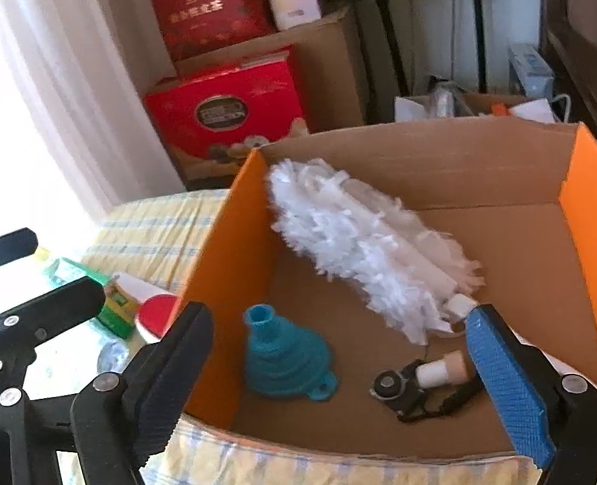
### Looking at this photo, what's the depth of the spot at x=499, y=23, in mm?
801 mm

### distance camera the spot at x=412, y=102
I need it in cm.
70.7 cm

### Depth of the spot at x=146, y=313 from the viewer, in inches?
12.8 in

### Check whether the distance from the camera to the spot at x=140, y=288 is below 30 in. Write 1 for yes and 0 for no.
1

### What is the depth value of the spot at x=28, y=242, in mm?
203 mm

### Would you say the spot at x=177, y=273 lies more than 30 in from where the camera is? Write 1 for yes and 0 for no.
0

